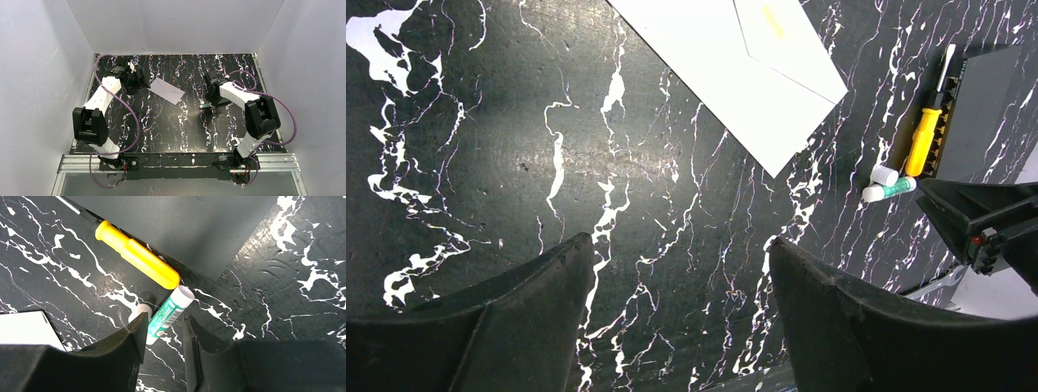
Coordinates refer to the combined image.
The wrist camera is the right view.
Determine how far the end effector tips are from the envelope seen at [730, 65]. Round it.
0.18 m in a straight line.
